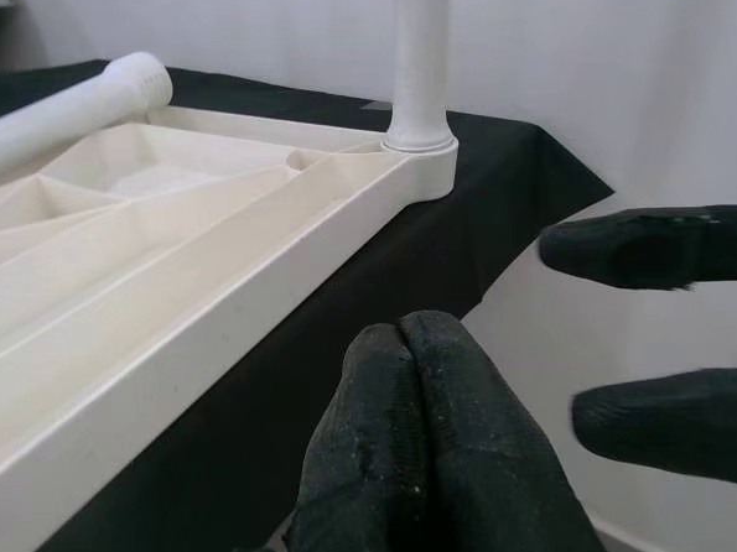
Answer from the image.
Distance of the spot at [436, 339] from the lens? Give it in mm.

About 79 mm from the camera.

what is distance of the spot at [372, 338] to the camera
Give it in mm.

85 mm from the camera.

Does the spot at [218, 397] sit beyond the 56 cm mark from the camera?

No

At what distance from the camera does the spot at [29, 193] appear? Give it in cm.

Close to 39.4 cm.

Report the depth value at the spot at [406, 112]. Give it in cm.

I'd say 39.1 cm.

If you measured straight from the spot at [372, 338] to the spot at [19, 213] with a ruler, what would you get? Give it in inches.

Around 16.0 in.

